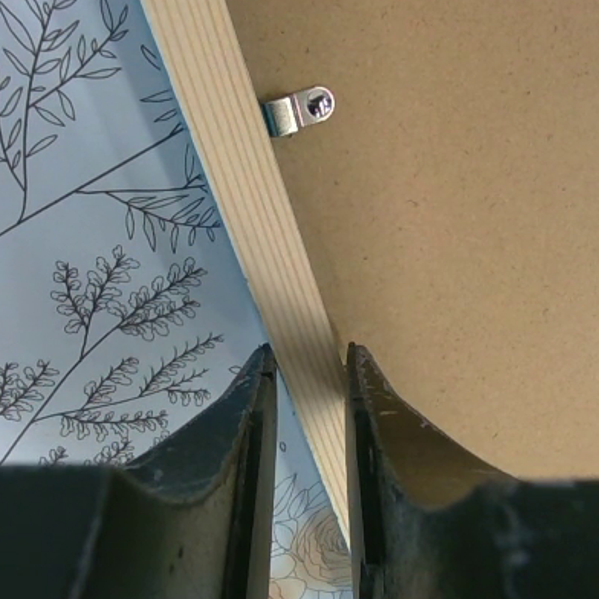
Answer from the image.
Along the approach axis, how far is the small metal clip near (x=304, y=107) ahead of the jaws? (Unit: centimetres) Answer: 3 centimetres
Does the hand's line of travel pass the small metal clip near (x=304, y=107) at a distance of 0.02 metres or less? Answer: no
